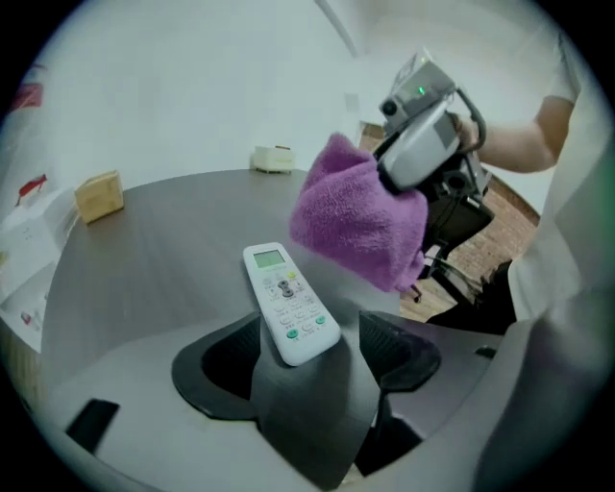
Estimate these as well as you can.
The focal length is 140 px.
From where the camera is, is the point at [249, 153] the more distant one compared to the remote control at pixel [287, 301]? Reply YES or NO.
YES.
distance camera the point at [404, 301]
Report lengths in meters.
Approximately 1.01 meters.
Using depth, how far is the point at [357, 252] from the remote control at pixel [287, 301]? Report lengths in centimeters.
Approximately 7 centimeters.
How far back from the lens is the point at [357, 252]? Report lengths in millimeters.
Approximately 95 millimeters.
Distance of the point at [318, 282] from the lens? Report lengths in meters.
Approximately 0.16 meters.
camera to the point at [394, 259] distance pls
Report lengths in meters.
Approximately 0.09 meters.
